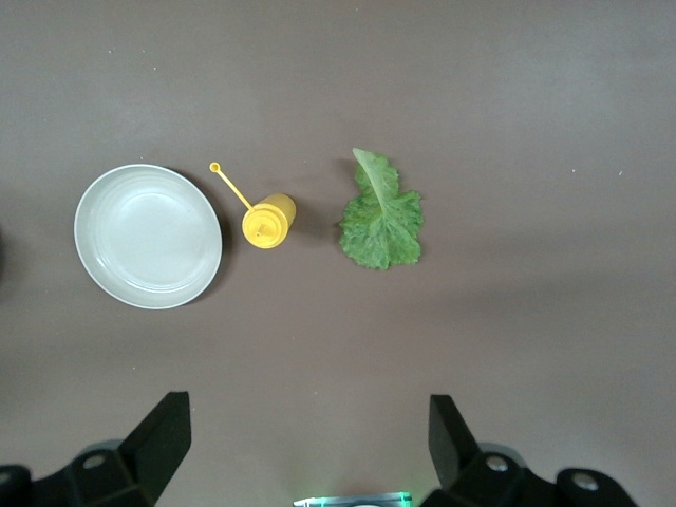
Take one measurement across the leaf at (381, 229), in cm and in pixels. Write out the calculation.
Physical span ≈ 13.8 cm
Edges: (374, 267), (393, 167)
Span in the image = sqrt((393 - 374)^2 + (267 - 167)^2) = 102 px
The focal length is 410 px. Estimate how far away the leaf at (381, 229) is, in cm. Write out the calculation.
Distance = focal length * physical span / span in the image = 410 * 13.8 / 102 = 55.5 cm
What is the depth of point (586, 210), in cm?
56.1
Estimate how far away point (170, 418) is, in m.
0.133
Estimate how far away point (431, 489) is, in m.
0.667
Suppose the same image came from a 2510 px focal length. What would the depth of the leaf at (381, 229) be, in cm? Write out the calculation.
Distance = focal length * physical span / span in the image = 2510 * 13.8 / 102 = 339.6 cm
